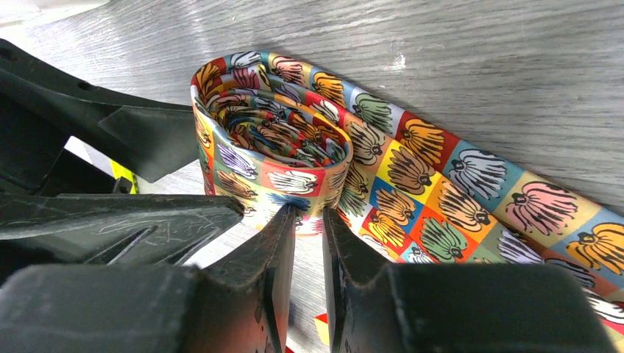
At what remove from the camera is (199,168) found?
0.868ft

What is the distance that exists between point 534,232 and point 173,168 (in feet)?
0.611

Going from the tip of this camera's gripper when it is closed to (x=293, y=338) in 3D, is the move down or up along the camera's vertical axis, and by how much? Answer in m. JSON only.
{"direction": "down", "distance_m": 0.131}

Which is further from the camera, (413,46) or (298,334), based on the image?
(298,334)

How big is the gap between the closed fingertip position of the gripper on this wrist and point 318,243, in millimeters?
58

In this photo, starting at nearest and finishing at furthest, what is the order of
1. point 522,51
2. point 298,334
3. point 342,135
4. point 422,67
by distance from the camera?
point 522,51
point 422,67
point 342,135
point 298,334

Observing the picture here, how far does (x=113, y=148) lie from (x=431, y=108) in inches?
6.62

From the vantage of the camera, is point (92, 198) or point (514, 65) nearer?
point (514, 65)

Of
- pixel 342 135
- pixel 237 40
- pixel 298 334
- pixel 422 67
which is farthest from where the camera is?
pixel 298 334

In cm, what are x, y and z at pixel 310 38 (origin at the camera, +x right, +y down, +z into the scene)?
(-0.2, -5.9, 13.5)

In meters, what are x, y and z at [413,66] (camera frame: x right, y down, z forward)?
(0.035, -0.039, 0.112)

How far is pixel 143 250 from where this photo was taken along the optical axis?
0.139 metres

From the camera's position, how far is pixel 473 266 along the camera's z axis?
34mm

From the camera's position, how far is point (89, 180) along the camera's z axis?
0.188m

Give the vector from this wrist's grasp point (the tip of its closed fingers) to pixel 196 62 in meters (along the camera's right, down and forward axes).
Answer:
(-0.070, -0.089, 0.049)

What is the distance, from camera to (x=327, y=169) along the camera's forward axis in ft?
0.405

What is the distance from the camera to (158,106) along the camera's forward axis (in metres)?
0.169

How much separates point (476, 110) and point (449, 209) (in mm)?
37

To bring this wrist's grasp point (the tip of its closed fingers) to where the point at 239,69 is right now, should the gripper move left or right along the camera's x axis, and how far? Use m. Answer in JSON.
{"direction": "left", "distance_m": 0.031}

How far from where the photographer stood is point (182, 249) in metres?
0.145

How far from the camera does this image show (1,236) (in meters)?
0.108

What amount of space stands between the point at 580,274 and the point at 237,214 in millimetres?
126

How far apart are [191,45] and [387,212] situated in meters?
0.153

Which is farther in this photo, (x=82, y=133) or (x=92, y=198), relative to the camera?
(x=82, y=133)

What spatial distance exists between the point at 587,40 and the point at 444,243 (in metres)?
0.078

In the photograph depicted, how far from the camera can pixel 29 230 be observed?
110 millimetres

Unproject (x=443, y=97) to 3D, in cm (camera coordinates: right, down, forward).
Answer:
(4.5, -2.8, 11.0)
